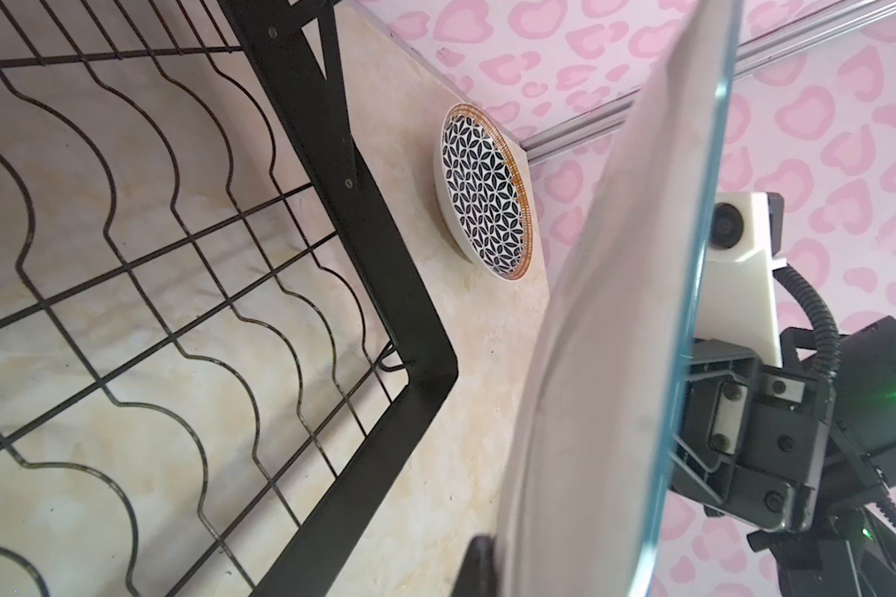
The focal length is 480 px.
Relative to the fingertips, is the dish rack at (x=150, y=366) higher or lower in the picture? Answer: higher
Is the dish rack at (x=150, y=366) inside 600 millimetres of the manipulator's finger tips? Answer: yes
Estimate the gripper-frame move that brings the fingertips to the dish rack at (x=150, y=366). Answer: 177 millimetres to the left, 49 millimetres down and 131 millimetres forward
